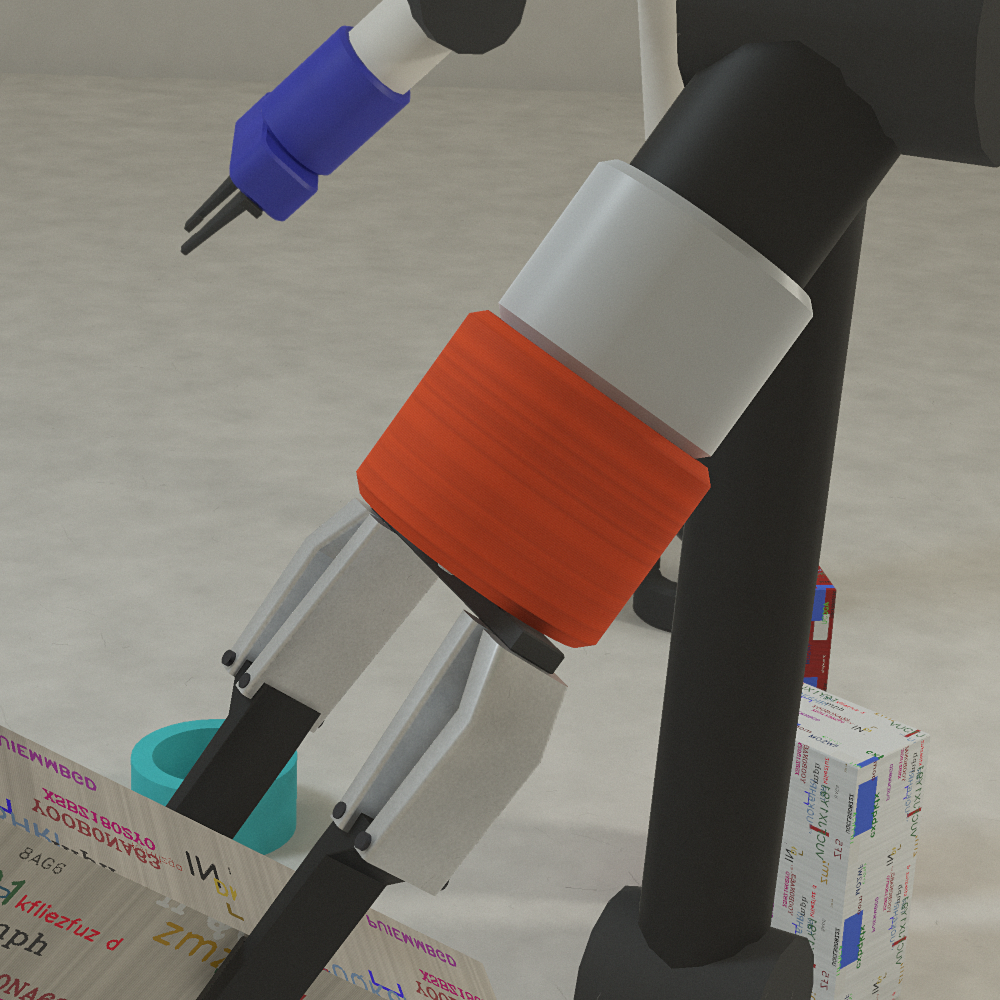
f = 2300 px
Question: Need the farther of the spot at pixel (545, 361) and the spot at pixel (293, 331) from the camera.
Answer: the spot at pixel (293, 331)

Question: is the spot at pixel (177, 781) further away than 0.6 m from cam
Reply YES or NO.
Answer: YES

Question: Is the spot at pixel (842, 456) at less than 1.2 m from the camera? Reply YES or NO.
Answer: NO

Question: Ranking the spot at pixel (522, 487) and the spot at pixel (474, 301) by distance from the camera, which comes out farther?
Answer: the spot at pixel (474, 301)

Question: How far is the spot at pixel (293, 331) to the spot at pixel (522, 487)?
Answer: ~1.95 m

Question: Using depth, how far is the spot at pixel (842, 456) from the spot at pixel (545, 361)?
Answer: ~1.63 m

Question: Quick one: depth of the spot at pixel (838, 924)?
Answer: ~1.21 m

